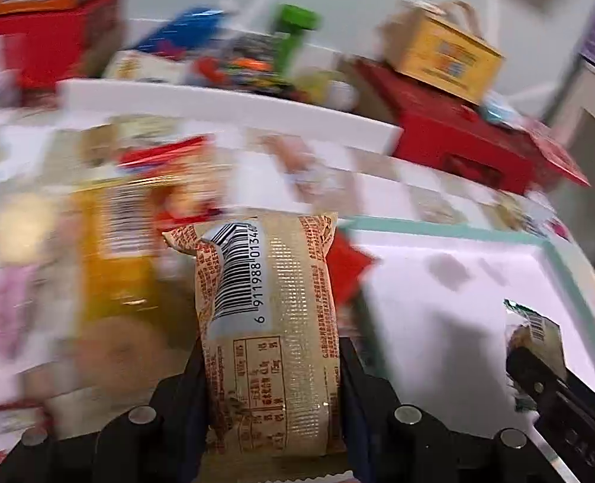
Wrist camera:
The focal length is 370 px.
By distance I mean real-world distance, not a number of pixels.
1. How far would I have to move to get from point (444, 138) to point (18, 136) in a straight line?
55.7 centimetres
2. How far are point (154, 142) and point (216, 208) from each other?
11.2 centimetres
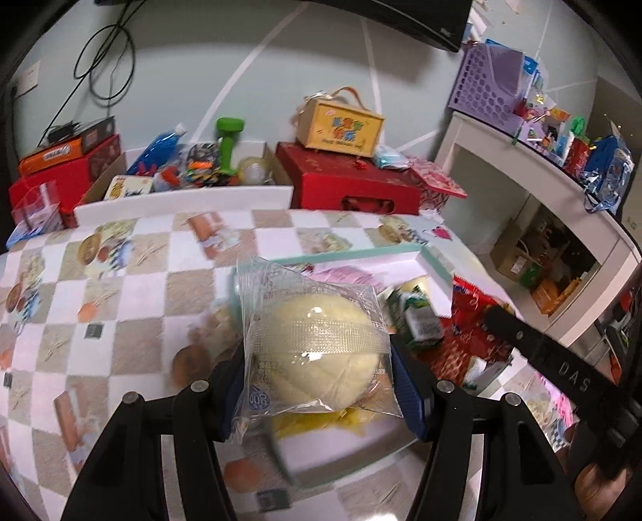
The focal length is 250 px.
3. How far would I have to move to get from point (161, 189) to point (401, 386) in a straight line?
56.6 centimetres
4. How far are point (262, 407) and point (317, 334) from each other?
4.0 centimetres
